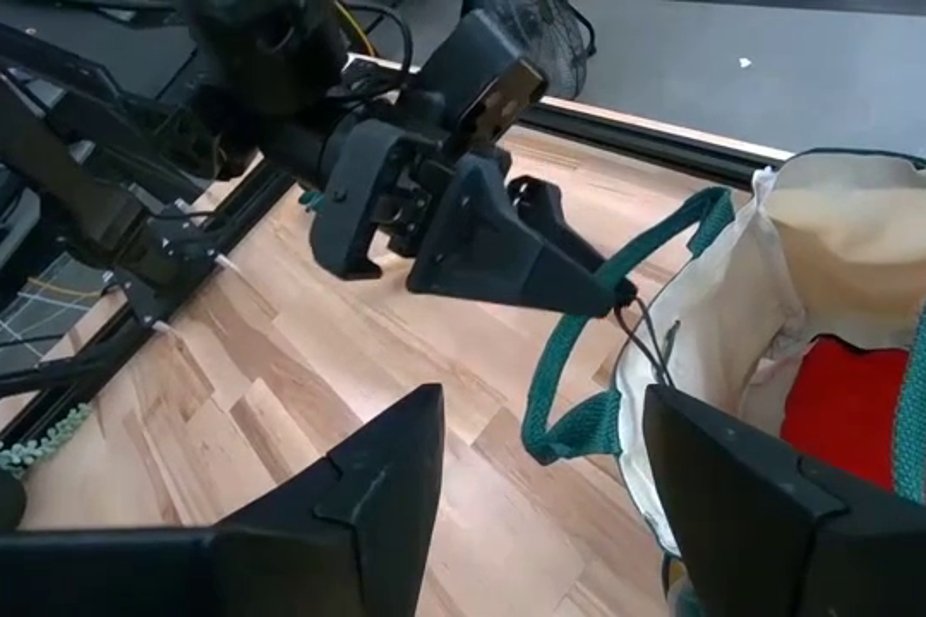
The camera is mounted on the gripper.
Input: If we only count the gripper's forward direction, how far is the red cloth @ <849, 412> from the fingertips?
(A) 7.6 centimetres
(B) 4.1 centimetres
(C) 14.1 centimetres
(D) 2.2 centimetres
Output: (C)
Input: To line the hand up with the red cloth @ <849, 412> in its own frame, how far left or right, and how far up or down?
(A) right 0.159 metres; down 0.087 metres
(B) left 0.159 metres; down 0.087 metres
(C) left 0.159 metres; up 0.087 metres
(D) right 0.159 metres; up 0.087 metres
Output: (A)
